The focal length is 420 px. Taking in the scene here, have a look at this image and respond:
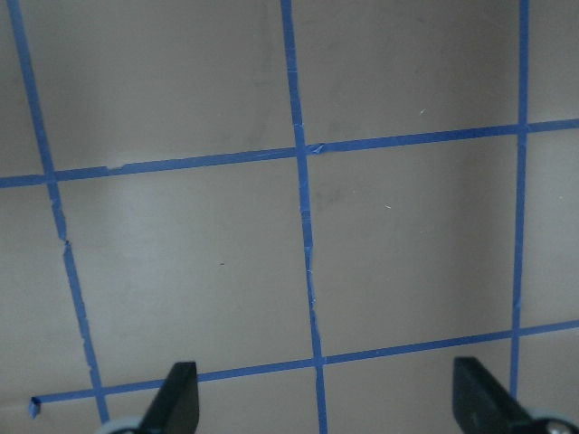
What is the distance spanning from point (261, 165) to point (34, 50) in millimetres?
227

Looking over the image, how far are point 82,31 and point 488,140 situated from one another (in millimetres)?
404

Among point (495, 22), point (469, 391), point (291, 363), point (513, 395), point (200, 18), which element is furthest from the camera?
point (513, 395)

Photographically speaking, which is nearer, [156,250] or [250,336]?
[156,250]

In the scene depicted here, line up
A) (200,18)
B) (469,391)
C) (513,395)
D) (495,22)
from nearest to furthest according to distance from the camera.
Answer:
(469,391) → (200,18) → (495,22) → (513,395)

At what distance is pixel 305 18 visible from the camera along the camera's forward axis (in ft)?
1.28

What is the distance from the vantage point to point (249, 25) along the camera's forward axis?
1.270ft

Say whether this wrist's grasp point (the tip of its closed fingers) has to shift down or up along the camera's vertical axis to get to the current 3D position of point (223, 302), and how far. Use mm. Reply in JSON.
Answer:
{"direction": "down", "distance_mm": 31}

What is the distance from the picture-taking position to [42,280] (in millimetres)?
419

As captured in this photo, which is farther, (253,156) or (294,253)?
(294,253)

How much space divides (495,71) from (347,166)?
175 mm

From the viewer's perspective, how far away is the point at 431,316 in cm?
47.3

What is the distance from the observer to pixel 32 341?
43.3cm

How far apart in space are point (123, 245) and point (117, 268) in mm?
26

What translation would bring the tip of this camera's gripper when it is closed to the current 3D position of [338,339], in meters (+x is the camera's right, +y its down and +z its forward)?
(0.041, 0.077, 0.308)

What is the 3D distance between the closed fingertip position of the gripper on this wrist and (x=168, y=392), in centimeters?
6.1

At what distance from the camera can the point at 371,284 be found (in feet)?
1.50

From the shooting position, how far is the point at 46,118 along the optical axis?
38.7 centimetres

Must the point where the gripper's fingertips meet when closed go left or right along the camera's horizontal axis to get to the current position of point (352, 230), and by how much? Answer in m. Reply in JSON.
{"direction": "right", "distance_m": 0.052}

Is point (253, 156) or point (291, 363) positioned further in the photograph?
point (291, 363)

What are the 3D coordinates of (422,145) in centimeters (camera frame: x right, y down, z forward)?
(13.5, -7.5, 42.9)

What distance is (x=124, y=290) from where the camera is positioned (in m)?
0.43

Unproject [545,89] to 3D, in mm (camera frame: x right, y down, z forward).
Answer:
(260, -133, 428)

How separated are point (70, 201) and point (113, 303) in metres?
0.11

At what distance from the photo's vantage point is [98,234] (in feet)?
1.36

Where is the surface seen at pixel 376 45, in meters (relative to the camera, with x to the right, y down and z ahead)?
(0.082, -0.166, 0.402)

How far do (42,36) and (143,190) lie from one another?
0.16 metres
